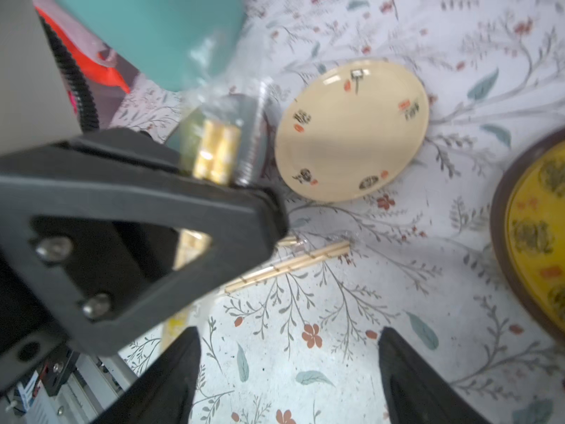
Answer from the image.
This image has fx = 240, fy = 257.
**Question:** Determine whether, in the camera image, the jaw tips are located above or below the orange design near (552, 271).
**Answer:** below

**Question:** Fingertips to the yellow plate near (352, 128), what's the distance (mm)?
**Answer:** 211mm

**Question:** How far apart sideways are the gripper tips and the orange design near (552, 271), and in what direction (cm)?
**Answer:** 15.8cm right

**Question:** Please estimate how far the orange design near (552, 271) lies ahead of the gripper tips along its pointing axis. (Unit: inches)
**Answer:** 2.0in

